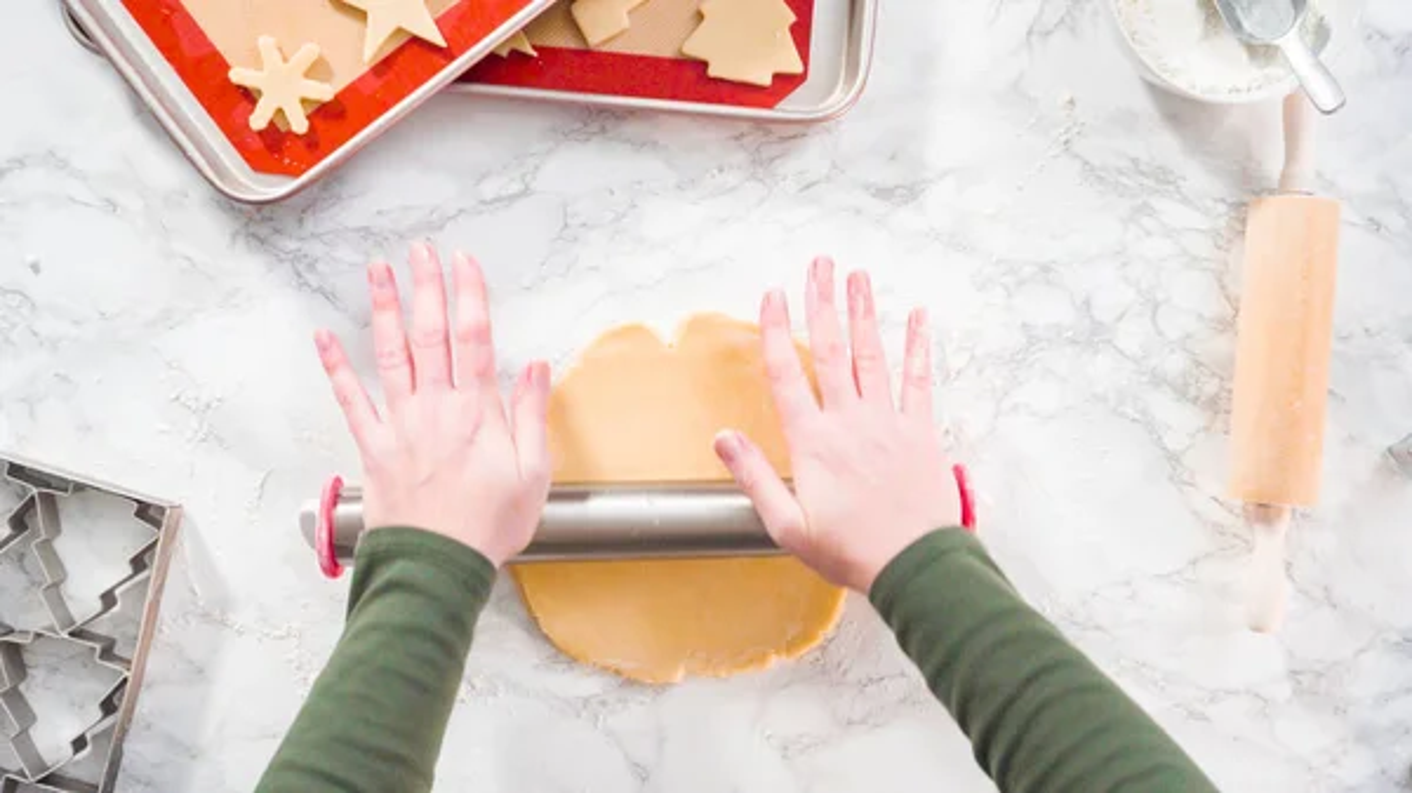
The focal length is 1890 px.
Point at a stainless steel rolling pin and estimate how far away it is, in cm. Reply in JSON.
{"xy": [596, 523], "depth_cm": 105.6}
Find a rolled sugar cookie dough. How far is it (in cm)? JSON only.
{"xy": [671, 443], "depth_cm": 111.1}
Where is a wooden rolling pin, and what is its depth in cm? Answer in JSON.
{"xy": [1283, 361], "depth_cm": 111.2}
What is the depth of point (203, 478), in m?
1.13
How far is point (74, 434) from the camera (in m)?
1.12
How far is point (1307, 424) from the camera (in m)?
1.11
